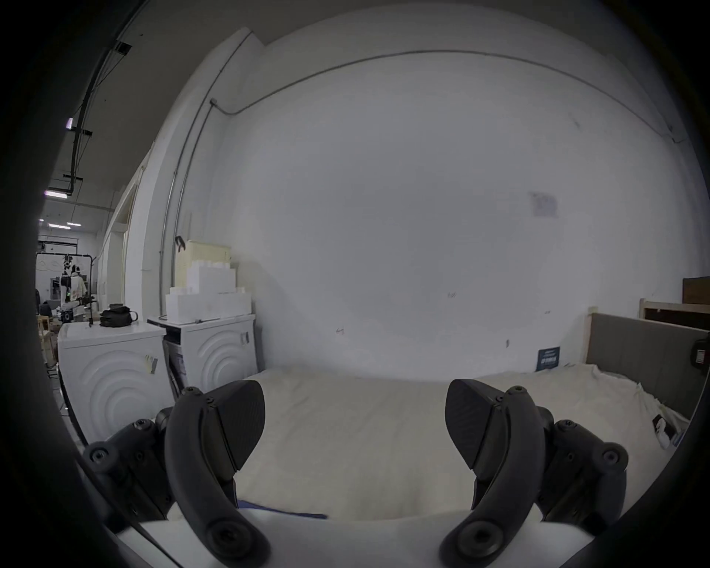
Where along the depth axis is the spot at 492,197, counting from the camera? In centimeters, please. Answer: around 96.5 centimeters
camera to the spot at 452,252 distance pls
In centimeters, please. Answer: around 104.6 centimeters
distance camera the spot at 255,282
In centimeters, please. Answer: around 144.7 centimeters
